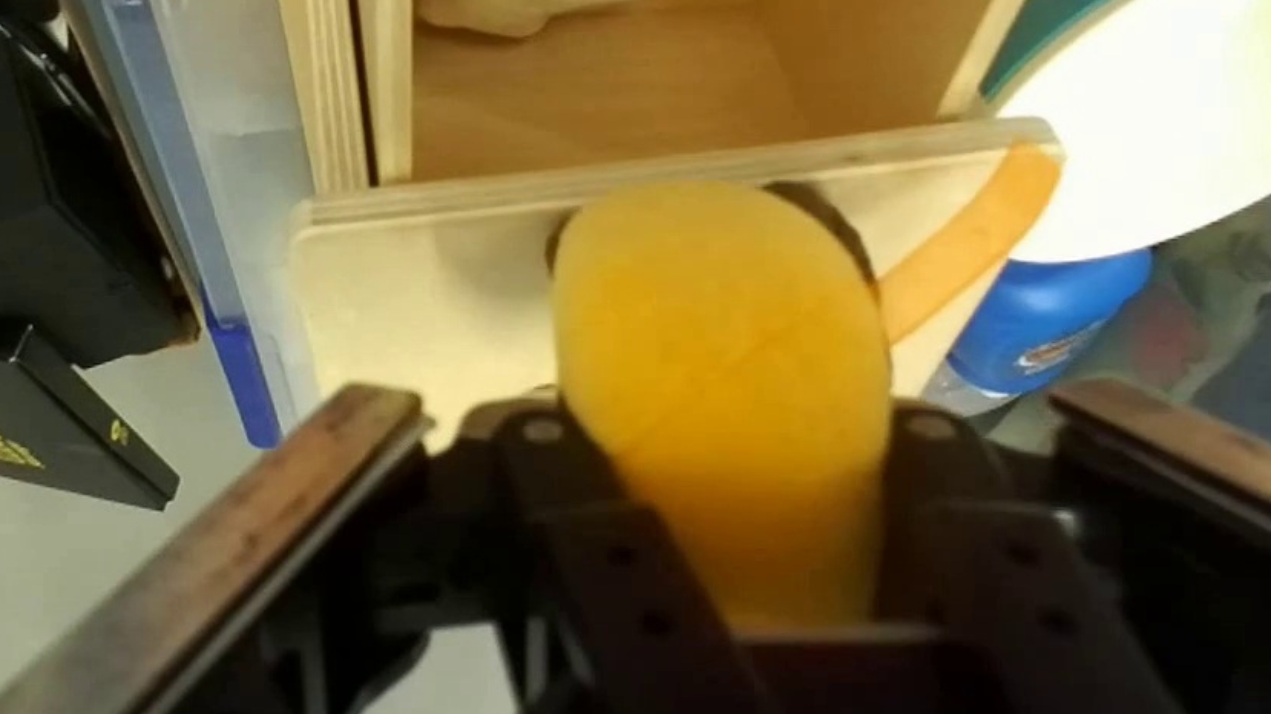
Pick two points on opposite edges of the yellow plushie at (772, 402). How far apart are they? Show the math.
Physical size ≈ 3.6 cm
Edge pixels: (580, 420), (890, 392)
Size in pixels = sqrt((890 - 580)^2 + (420 - 392)^2) = 311 px
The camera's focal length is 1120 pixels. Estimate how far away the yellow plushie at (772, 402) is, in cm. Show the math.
Distance from the camera = focal length * physical size / size in pixels = 1120 * 3.6 / 311 = 13.0 cm
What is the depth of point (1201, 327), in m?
0.510
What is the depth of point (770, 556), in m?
0.120
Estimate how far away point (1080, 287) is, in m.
0.394
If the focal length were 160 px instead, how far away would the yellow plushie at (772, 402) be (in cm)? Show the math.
Distance from the camera = focal length * physical size / size in pixels = 160 * 3.6 / 311 = 1.9 cm
